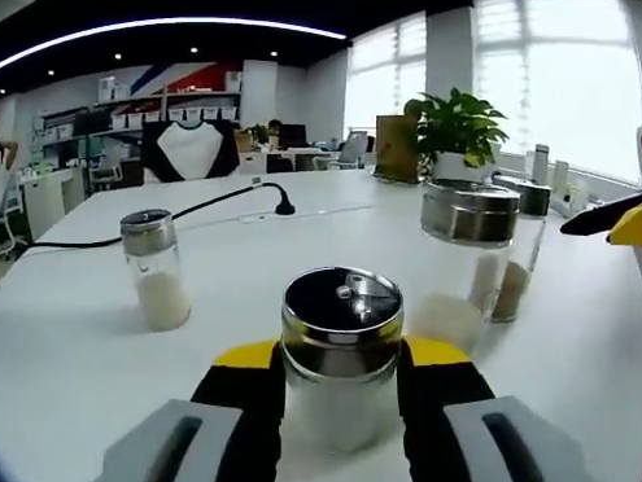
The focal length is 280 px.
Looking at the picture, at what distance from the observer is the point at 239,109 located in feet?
14.33

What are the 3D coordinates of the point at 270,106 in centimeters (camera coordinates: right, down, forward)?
(-99.8, -250.5, 463.9)

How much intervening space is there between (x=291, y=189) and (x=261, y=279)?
49.8cm

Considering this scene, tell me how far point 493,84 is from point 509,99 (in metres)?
0.22

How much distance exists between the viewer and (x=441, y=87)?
2.33 metres

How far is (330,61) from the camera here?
4.11 metres

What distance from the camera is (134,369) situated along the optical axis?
5.54 inches

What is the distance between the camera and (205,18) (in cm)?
231.4

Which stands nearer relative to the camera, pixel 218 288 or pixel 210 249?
pixel 218 288

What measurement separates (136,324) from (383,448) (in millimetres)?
205

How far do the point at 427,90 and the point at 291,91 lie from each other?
3.22 metres

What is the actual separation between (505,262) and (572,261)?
355 mm

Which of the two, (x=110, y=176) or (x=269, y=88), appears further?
(x=269, y=88)

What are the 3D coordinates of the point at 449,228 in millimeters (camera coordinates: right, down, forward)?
(59, -5, 116)

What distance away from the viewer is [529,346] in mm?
160

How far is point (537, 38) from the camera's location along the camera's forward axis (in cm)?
126.4

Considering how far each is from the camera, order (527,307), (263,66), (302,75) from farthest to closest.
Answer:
(302,75), (263,66), (527,307)

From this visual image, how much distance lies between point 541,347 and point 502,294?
0.201 ft

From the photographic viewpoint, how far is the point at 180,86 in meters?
3.90

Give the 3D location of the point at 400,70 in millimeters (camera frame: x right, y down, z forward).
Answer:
(977, -2162, 2863)

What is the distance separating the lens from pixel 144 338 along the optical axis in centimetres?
17.2

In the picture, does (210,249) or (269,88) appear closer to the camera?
(210,249)

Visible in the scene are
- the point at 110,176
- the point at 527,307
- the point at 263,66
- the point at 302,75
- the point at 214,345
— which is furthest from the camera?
the point at 302,75
